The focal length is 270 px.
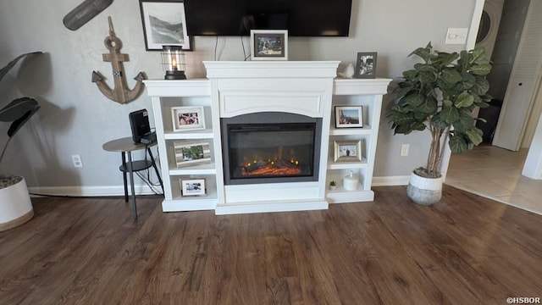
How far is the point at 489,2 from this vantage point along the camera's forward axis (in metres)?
3.82

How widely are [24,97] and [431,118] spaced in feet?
11.0

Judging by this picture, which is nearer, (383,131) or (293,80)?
(293,80)

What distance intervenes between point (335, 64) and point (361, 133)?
2.16 feet

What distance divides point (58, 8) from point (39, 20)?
0.19 m

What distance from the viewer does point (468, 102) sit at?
1995 mm

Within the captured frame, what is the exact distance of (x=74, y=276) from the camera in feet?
5.30

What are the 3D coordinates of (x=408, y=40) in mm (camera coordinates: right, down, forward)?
(1213, -989, 2424)

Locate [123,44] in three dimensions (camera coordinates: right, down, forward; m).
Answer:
(-1.20, -0.87, 2.22)

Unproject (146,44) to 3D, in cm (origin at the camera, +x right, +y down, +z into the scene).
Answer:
(-101, -87, 222)

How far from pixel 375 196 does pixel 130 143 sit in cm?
221

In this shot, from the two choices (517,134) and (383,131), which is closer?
(383,131)

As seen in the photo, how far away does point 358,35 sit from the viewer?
7.77 feet

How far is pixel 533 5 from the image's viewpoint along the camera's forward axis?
345 cm

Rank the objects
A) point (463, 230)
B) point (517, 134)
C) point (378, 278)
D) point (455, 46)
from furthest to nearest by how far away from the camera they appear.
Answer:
point (517, 134) > point (455, 46) > point (463, 230) > point (378, 278)

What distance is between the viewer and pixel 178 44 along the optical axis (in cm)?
222

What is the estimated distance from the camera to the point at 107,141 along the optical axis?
246 cm

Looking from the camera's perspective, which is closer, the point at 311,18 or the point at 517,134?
the point at 311,18

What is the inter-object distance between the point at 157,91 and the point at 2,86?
1395mm

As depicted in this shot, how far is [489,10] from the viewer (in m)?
3.86

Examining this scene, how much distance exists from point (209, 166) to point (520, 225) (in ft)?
8.17

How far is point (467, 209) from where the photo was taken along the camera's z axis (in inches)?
93.0

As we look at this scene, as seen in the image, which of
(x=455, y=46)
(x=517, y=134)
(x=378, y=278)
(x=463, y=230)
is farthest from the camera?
(x=517, y=134)
